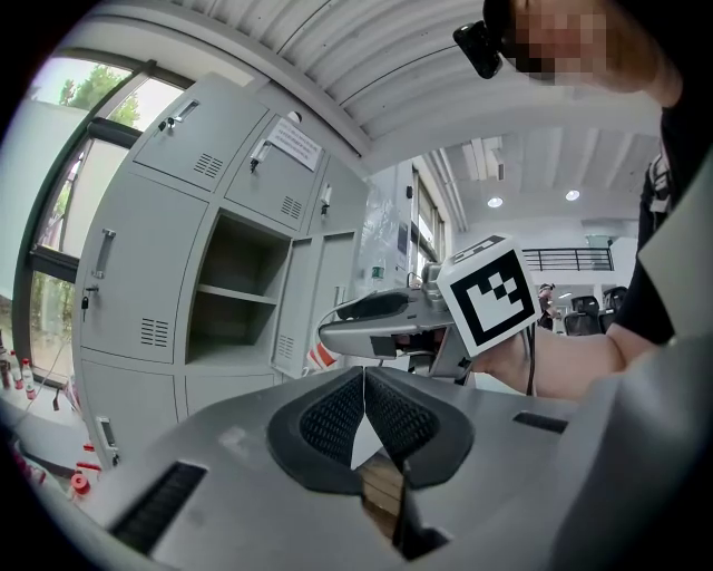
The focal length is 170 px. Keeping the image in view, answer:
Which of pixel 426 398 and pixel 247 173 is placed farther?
pixel 247 173

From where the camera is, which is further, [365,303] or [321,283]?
[321,283]

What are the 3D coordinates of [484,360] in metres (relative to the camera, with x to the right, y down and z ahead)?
(0.123, 0.074, 0.136)

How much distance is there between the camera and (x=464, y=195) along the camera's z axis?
15.556 feet

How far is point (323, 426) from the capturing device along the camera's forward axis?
2.62 inches

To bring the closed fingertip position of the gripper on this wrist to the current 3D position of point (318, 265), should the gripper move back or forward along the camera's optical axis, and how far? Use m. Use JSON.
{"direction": "forward", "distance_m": 0.343}

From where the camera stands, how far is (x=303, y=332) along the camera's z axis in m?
0.425

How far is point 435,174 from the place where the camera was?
3.944m

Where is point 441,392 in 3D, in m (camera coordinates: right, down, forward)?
(0.041, 0.053, 0.070)

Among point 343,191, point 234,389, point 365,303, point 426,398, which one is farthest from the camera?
point 343,191

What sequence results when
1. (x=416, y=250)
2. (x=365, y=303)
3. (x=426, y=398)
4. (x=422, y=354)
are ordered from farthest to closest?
(x=416, y=250)
(x=365, y=303)
(x=422, y=354)
(x=426, y=398)

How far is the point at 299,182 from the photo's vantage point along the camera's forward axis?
538mm

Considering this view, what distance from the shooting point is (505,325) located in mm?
96

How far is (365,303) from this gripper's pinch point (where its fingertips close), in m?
0.107

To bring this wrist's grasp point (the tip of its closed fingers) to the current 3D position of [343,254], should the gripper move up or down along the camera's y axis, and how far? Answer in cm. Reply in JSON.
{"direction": "up", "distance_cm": 13.4}

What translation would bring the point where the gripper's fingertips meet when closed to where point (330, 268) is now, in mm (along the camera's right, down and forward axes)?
(-85, -100, 335)

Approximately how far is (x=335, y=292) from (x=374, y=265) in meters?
0.563

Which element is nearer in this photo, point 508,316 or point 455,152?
point 508,316

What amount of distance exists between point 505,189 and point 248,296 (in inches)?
260.67

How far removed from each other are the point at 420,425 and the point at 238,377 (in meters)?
0.533

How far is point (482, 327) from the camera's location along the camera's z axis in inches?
3.96

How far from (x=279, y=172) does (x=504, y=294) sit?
659 millimetres

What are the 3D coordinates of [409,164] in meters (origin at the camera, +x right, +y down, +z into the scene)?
(0.909, -2.191, 2.597)

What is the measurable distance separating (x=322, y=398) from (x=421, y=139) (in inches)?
72.52

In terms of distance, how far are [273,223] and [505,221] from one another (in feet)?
23.438

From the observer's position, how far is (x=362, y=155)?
151.4 cm

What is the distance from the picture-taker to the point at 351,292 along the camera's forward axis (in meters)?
0.404
